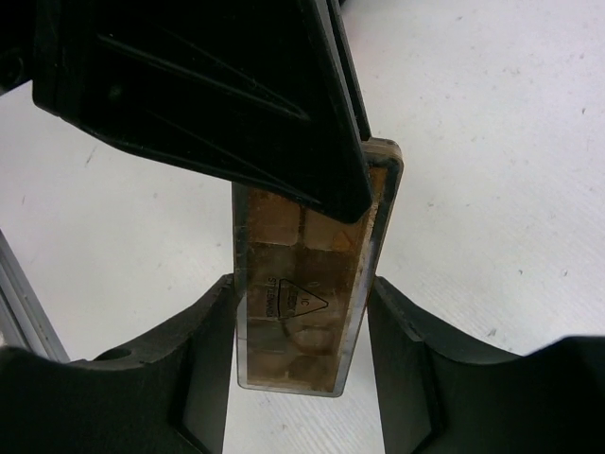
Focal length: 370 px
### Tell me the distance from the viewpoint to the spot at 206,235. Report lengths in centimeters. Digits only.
32.4

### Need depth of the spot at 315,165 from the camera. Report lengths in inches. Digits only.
4.0

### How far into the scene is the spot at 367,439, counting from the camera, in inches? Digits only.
9.9

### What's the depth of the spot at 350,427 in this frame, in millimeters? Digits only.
255

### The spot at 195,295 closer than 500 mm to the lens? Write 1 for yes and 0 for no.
1

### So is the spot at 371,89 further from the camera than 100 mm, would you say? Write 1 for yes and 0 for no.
1

